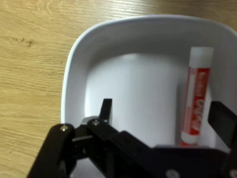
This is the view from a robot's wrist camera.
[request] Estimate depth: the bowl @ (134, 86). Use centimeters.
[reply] 22.4 cm
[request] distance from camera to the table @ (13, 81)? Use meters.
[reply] 0.235 m
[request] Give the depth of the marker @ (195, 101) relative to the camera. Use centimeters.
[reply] 18.3 cm
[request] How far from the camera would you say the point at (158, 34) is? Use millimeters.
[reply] 202 mm
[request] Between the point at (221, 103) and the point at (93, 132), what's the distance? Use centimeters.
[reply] 10.6 cm
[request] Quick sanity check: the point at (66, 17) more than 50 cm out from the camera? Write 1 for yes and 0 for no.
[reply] 0
